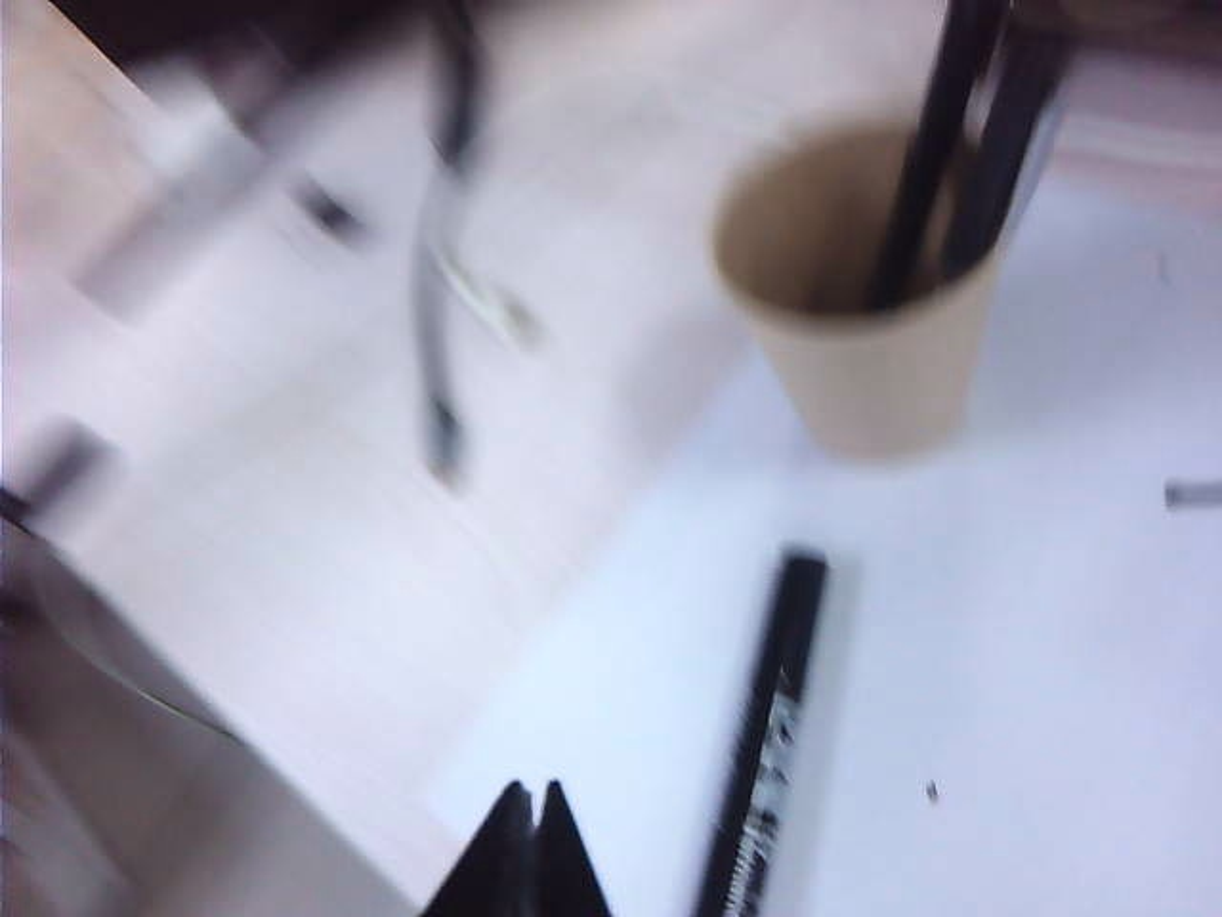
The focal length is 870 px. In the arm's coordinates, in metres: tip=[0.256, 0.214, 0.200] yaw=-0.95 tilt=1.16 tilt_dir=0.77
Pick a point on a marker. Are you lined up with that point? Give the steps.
Marker: pixel (768, 747)
Going straight down, the gripper lands: below the image
Error right in the image ≈ -0.005 m
Error up in the image ≈ 0.047 m
Image right, in the arm's axes = (cos(yaw), sin(yaw)) = (cos(-0.95), sin(-0.95)) = (0.582, -0.813)
Image up, in the arm's axes = (-sin(yaw), cos(yaw)) = (0.813, 0.582)
Move = error right × image right + error up × image up = -0.005 × (0.582, -0.813) + 0.047 × (0.813, 0.582) = (0.035, 0.031) m
New position = tip + move = (0.256, 0.214) + (0.035, 0.031) = (0.291, 0.245) m
Distance to move = √(0.035² + 0.031²) = 0.047 m
Lined up (within 0.02 m)? 0.047 ≥ 0.02, so no
